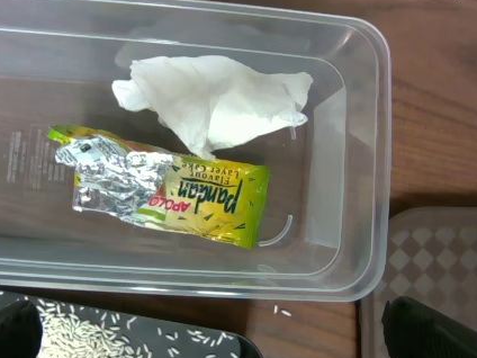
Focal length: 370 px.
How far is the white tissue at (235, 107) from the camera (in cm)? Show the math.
Physical span ≈ 10.6 cm
Edge pixels: (123, 107), (303, 107)
Span in the image = 303 − 123 = 180 px
Depth = focal length × physical span ÷ span in the image = 370 × 10.6 ÷ 180 = 21.8 cm
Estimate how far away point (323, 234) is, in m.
0.217
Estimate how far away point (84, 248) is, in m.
0.254
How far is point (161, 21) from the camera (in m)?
0.179
